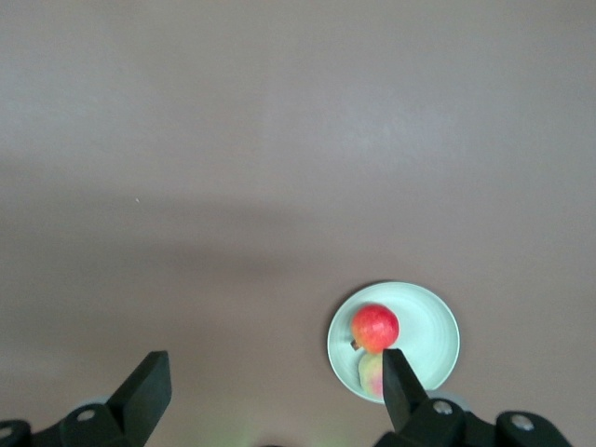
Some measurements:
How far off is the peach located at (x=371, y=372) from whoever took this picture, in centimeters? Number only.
60
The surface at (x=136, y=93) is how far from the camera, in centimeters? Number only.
59
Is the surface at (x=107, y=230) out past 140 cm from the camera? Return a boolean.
false
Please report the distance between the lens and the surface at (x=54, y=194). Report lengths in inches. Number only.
25
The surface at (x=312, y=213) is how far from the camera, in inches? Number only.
24
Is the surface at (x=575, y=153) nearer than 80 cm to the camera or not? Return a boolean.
true
